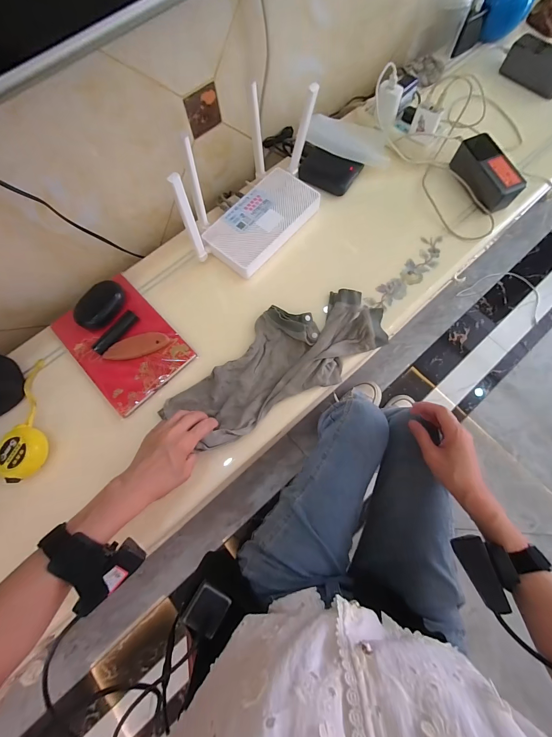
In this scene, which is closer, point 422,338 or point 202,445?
point 202,445

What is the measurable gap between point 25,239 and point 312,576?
2.129 ft

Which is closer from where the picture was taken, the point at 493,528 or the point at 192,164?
the point at 493,528

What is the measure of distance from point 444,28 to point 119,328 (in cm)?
89.2

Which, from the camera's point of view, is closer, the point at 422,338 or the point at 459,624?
the point at 459,624

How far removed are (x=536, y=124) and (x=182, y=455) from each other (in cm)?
91.8

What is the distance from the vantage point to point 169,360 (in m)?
0.482

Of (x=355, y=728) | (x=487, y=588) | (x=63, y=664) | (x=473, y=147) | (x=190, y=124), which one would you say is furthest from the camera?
(x=63, y=664)

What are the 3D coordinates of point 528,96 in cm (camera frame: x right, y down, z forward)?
(53.3, -57.3, 64.6)

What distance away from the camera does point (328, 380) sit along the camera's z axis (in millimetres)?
470

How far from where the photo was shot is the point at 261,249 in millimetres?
523

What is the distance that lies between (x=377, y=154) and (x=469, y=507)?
62.2 centimetres

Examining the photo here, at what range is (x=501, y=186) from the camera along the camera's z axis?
1.738 feet

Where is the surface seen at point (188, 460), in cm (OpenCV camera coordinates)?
(-11.2, 11.9, 39.4)

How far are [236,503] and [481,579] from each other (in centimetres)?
67.7

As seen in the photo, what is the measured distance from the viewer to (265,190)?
0.552 m

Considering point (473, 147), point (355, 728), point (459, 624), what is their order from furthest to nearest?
point (473, 147) → point (459, 624) → point (355, 728)

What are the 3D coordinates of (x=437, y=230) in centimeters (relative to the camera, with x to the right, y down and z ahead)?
(29.1, -25.0, 55.3)

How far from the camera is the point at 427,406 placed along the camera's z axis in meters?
0.440

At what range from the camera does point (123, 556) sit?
0.331 meters

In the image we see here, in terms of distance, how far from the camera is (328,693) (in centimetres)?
20.2

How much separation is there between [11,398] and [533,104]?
1.143 metres

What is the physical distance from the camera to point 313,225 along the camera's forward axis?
1.931 feet
